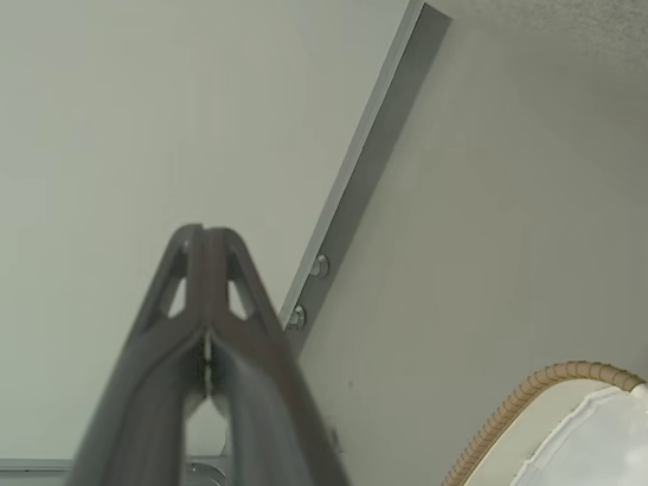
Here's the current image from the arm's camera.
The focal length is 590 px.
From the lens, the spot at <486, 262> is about 68 cm away.
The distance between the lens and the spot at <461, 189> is 72 cm.
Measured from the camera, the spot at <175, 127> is 67 cm away.
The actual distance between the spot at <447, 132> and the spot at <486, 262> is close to 17 cm.
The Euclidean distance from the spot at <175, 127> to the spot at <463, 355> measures 41 cm.
